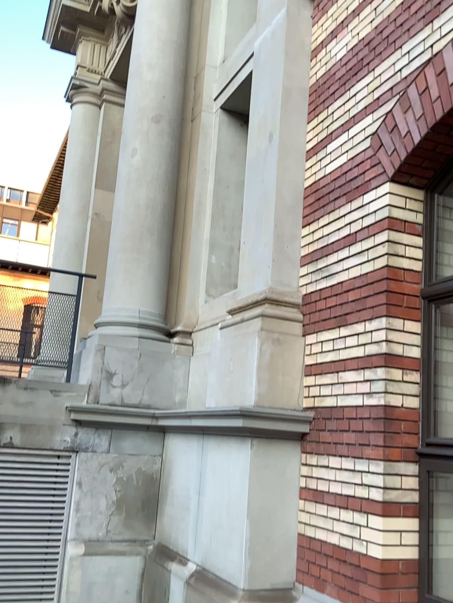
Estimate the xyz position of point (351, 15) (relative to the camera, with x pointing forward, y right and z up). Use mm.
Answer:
(4332, 831, 1909)

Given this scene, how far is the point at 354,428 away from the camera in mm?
3633

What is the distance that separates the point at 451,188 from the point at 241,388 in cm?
180

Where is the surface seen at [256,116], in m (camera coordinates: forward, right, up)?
(5.02, 0.23, 1.44)

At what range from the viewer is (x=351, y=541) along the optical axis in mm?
3500

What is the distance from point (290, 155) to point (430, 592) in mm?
2894

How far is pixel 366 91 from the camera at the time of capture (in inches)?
158

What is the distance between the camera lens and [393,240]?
12.1ft

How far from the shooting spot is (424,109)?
3435 mm

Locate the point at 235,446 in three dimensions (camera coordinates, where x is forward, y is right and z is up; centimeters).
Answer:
(417, 6, -94)

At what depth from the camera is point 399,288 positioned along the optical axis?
3.60m

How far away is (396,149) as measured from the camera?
3.64 meters

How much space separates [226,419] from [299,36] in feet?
9.22

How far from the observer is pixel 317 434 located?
3923 mm

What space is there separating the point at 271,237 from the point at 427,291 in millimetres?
1281

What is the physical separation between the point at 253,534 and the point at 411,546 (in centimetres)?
109

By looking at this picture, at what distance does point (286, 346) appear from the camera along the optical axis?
166 inches

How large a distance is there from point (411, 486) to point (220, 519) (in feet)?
4.85
